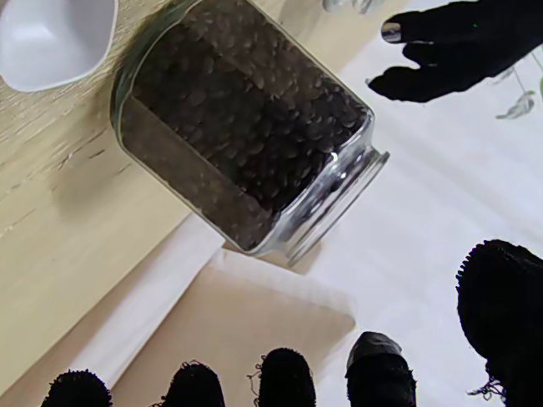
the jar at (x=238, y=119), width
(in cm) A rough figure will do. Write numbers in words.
fourteen centimetres
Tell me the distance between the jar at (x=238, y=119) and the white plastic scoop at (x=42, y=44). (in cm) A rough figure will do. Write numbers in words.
ten centimetres
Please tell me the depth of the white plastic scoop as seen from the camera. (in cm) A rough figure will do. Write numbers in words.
sixteen centimetres
